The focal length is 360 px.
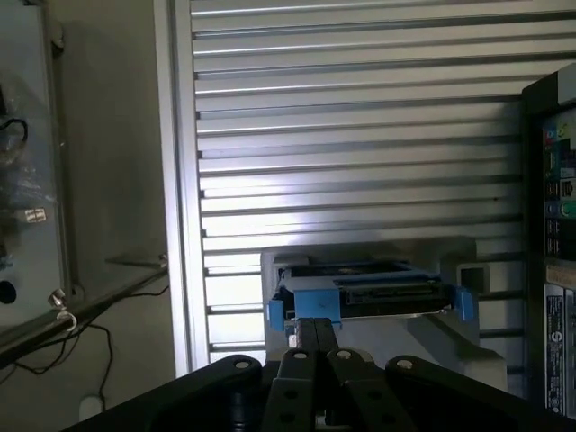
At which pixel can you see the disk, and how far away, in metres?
[377, 291], 0.209 metres

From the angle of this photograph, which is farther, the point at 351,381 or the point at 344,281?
the point at 344,281

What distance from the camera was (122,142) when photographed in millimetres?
1186

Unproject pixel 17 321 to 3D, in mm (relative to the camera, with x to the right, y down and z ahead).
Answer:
(-809, 305, 1050)

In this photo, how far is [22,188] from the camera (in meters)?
1.036

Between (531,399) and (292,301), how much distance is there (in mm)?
310

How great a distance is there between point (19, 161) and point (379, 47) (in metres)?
1.118

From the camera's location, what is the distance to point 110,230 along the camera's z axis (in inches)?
47.09

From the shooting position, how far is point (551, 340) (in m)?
0.340

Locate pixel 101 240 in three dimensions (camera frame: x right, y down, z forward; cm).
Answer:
(-63.4, 7.0, 119.9)

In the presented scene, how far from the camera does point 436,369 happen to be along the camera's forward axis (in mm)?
99

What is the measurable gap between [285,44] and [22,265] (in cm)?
109.0

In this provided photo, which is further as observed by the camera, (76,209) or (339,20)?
(76,209)

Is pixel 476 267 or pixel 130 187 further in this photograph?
pixel 130 187

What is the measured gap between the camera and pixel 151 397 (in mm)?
84

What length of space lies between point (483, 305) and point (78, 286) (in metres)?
1.223

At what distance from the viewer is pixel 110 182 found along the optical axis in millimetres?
1191

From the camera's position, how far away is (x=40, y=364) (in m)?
1.235
